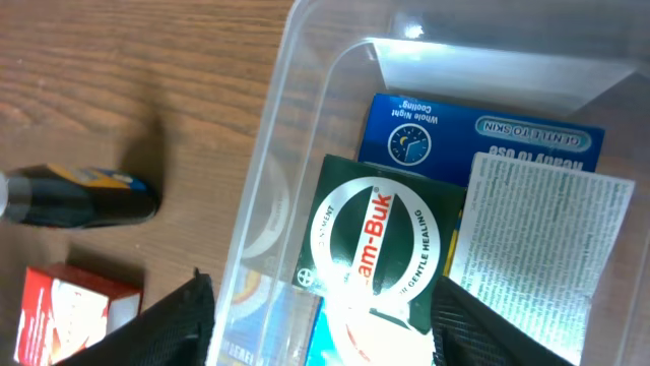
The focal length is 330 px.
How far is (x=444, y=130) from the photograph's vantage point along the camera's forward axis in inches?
5.90

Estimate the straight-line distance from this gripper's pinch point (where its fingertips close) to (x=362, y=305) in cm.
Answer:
5.7

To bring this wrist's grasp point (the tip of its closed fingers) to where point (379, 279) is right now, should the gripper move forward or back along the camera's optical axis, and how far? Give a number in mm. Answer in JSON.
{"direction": "forward", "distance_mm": 47}

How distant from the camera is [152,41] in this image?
10.18 inches

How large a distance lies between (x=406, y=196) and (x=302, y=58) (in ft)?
0.231

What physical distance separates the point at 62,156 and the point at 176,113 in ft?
0.408

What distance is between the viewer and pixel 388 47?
0.129 m

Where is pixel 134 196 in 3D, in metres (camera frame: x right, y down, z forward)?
(-0.131, 0.011, 0.229)

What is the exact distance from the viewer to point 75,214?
19.2 cm

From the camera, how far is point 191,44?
24.7 cm

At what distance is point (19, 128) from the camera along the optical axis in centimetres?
30.2

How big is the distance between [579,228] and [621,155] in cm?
7.8

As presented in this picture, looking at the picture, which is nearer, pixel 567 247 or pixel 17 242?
pixel 567 247

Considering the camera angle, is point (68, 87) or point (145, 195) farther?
point (68, 87)

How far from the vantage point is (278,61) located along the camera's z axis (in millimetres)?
114

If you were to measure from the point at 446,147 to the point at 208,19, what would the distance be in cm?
19.9

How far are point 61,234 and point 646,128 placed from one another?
40.5cm

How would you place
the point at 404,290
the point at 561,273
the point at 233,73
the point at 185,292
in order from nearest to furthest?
the point at 185,292, the point at 561,273, the point at 404,290, the point at 233,73

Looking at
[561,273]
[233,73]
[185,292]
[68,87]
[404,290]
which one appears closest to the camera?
[185,292]

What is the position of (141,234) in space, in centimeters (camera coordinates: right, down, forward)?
(-13.8, 4.1, 25.2)

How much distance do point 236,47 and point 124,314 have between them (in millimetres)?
209

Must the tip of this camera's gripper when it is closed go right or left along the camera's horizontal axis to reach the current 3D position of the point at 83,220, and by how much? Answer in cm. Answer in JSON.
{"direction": "left", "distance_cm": 14.4}

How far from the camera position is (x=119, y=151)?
263 millimetres

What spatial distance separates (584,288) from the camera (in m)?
0.114

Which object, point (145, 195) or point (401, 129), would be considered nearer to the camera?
point (401, 129)

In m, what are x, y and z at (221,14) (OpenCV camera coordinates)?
(-0.073, -0.122, 0.240)

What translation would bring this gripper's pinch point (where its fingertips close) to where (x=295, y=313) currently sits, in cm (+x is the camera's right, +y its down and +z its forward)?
(-1.6, 4.4, 10.2)
